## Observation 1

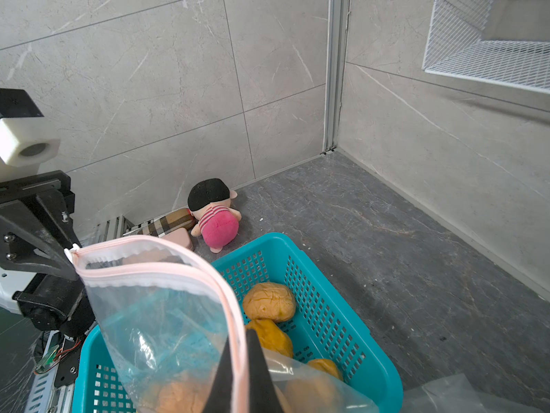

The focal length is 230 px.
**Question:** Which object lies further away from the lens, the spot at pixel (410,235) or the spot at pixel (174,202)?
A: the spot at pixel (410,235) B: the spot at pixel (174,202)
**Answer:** B

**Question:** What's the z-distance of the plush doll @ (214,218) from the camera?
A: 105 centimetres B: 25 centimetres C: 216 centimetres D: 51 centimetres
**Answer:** D

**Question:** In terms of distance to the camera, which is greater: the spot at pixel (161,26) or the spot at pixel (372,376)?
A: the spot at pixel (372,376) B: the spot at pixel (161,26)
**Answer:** B

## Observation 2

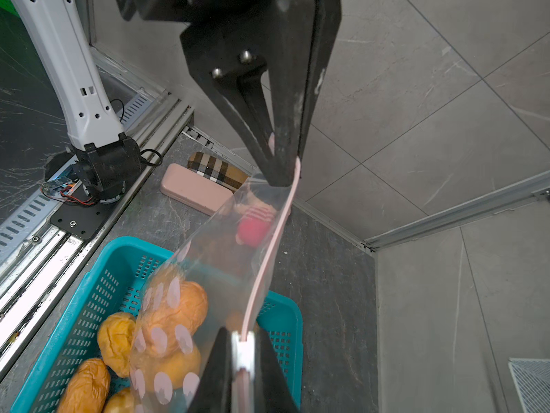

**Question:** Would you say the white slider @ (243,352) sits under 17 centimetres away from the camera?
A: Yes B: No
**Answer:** A

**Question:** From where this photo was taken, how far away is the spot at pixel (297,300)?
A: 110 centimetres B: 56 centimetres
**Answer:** B

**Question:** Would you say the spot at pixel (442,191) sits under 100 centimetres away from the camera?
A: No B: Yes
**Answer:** B

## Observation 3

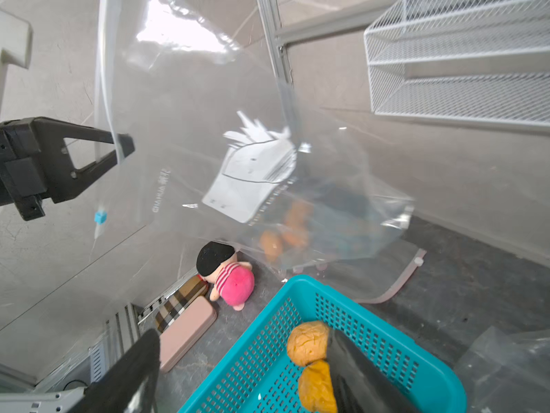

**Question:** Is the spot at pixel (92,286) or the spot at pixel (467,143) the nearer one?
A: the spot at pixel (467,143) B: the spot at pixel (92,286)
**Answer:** A

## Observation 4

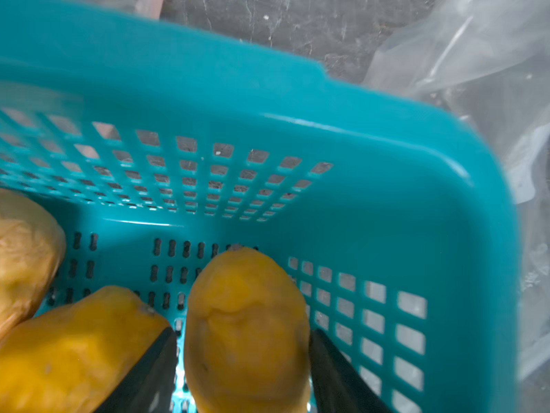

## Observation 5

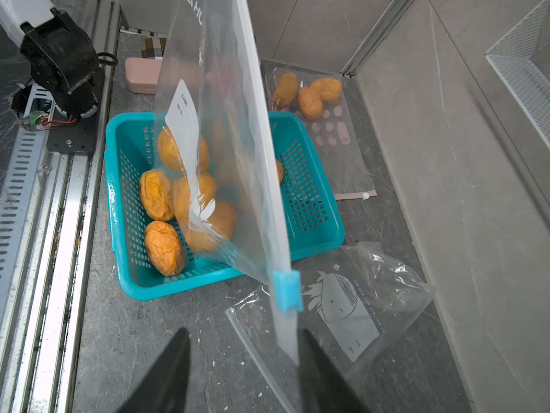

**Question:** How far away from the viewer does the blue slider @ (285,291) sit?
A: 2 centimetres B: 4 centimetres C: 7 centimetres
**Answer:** C

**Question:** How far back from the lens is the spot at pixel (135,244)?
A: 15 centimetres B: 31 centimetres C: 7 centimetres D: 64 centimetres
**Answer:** B

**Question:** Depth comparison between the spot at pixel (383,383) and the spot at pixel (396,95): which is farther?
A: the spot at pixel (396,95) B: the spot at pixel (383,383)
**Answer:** A

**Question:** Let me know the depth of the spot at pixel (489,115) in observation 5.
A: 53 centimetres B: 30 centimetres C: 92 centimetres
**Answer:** A

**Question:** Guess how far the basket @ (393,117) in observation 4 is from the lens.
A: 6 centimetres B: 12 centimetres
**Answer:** A

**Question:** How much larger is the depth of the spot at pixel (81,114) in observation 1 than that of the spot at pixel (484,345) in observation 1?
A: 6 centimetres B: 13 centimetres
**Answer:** B

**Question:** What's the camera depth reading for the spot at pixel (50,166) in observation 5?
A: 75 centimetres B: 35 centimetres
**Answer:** B

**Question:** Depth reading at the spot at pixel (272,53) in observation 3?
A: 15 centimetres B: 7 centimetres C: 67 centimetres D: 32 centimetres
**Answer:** C

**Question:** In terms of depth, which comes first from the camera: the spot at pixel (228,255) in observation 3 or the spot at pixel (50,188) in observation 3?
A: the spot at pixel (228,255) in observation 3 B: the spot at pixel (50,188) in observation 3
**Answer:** B

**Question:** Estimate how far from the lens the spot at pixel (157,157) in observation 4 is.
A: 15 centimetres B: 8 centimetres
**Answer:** B

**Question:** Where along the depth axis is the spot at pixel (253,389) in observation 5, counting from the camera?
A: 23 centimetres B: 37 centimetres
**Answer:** B

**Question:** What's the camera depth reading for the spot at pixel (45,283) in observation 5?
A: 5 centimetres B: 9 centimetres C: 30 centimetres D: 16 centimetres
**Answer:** C

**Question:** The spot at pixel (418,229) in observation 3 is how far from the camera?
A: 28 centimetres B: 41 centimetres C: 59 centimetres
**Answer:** C

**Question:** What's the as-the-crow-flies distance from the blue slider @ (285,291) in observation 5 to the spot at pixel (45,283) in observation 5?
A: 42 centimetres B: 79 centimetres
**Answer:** A

